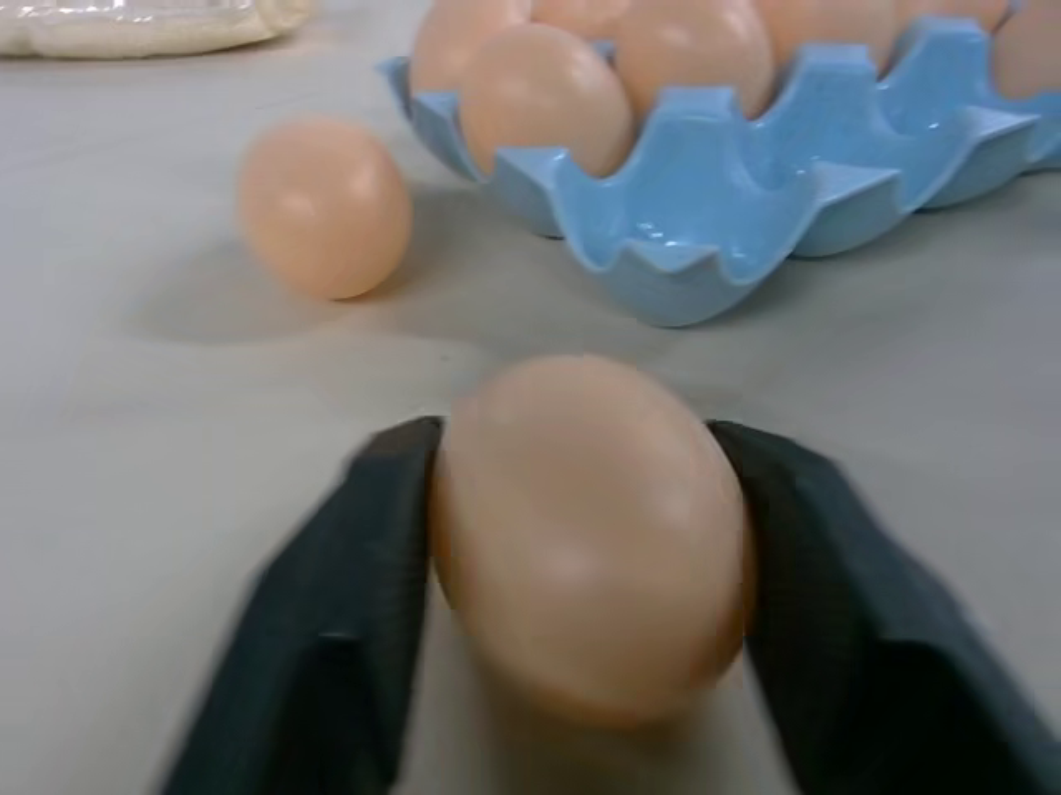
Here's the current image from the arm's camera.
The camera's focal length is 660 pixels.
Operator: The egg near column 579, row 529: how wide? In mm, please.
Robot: The physical width of the egg near column 579, row 529 comes out to 37 millimetres.
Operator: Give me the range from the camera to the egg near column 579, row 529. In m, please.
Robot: The distance from the camera to the egg near column 579, row 529 is 0.074 metres.
